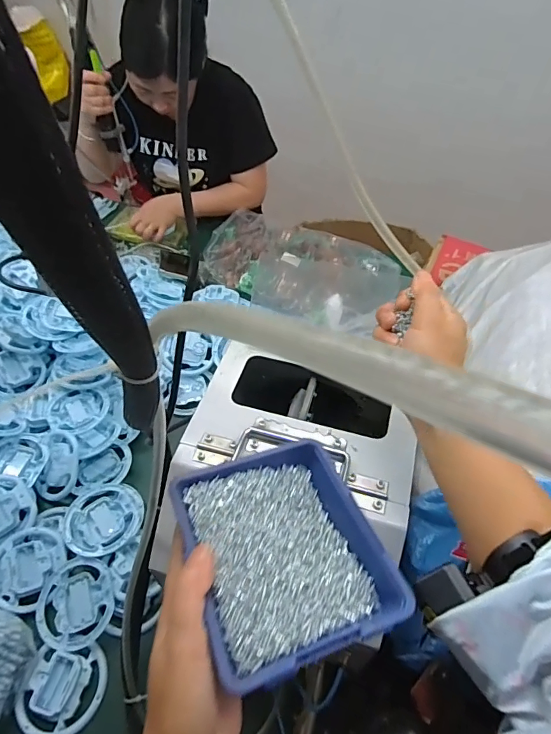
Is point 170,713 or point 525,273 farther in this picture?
point 525,273

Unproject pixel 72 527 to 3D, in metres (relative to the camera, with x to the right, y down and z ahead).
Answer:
(-0.291, 0.229, 0.647)

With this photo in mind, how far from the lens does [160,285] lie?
933 millimetres

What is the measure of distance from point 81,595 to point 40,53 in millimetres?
2293

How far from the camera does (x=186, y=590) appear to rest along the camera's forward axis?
259mm

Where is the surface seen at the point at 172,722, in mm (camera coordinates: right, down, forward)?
(-53, 182, 234)

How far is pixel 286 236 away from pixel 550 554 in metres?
0.91

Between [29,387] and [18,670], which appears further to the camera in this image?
[29,387]

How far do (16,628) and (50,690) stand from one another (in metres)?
0.08

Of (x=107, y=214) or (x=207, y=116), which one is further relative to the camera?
(x=107, y=214)

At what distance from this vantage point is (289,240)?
1062 mm

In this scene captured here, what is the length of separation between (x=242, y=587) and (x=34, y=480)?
0.53m

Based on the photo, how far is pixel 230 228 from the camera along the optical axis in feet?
3.70

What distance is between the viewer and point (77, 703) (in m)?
0.53

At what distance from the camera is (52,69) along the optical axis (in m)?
1.99

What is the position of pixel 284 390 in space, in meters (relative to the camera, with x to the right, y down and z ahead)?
(0.010, 0.027, 0.542)

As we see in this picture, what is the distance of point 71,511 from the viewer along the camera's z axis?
659 mm

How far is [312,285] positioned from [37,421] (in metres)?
0.58

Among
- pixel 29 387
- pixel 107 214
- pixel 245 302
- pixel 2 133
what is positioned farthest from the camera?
pixel 107 214

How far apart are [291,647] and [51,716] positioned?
444 millimetres

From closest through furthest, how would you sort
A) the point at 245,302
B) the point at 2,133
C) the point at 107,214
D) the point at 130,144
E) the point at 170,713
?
the point at 2,133 < the point at 170,713 < the point at 245,302 < the point at 130,144 < the point at 107,214

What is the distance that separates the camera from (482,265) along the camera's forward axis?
0.81 m

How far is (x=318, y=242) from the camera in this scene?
1.05 metres
